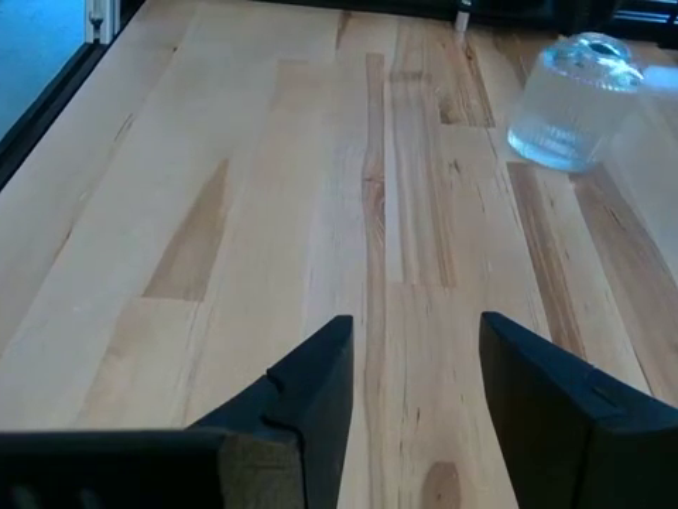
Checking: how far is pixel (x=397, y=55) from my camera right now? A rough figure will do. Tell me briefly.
Pixel (x=397, y=55) sits 41 cm from the camera.
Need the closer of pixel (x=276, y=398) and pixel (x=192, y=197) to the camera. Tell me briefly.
Between pixel (x=192, y=197) and pixel (x=276, y=398), the nearer to the camera turns out to be pixel (x=276, y=398).
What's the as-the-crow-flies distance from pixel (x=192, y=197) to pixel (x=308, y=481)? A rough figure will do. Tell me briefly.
As the crow flies, pixel (x=192, y=197) to pixel (x=308, y=481) is 25 cm.
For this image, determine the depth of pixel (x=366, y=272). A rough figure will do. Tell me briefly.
In this image, the depth of pixel (x=366, y=272) is roughly 26 cm.
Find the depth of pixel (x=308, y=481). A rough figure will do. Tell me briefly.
Seen from the camera, pixel (x=308, y=481) lies at a depth of 6 cm.
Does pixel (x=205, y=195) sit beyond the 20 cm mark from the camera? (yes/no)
yes
